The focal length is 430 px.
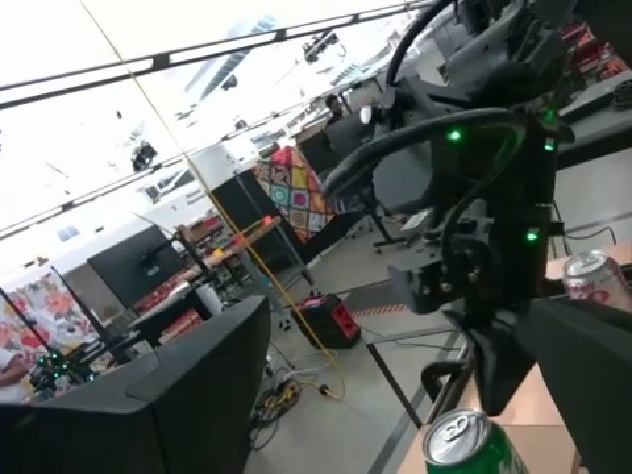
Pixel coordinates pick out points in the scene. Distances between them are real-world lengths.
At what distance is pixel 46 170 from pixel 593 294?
481.8cm

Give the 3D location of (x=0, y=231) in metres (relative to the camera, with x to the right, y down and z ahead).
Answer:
(-2.819, -0.051, 4.130)

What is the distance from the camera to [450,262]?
257 mm

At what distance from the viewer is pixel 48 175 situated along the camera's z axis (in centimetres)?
430.4

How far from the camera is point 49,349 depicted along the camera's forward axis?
362.1 cm

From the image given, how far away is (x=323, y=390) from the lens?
2.731 metres

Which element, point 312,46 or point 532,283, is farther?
point 312,46

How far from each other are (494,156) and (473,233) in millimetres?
60

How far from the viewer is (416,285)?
0.844 feet

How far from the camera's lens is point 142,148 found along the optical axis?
4689 millimetres

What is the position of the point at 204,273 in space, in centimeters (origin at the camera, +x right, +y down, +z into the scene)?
(-84.2, 28.0, 338.1)

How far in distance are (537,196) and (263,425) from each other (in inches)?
112.70

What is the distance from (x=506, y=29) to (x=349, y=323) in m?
2.938

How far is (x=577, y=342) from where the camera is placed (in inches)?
3.16

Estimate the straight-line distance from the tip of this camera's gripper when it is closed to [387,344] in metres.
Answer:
2.785

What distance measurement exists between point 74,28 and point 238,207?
6.857 feet

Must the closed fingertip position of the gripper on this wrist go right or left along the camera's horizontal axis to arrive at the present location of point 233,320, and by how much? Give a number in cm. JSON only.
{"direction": "left", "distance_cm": 3.9}

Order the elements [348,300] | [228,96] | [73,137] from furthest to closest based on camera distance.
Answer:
1. [228,96]
2. [73,137]
3. [348,300]

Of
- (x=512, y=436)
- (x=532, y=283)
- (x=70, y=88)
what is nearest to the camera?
(x=532, y=283)

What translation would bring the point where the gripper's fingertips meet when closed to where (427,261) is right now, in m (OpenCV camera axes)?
(0.049, -0.005, 0.158)

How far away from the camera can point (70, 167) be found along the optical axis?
439.7 cm

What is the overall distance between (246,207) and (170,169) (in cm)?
93.6

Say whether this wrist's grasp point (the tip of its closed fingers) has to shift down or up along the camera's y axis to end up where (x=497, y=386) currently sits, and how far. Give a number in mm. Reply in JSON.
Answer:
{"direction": "down", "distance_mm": 87}

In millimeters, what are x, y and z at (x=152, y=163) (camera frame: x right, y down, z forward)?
(-1724, -775, 4736)

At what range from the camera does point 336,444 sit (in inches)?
84.60

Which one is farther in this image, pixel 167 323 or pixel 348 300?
pixel 348 300

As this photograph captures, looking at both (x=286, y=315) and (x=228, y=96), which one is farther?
(x=228, y=96)
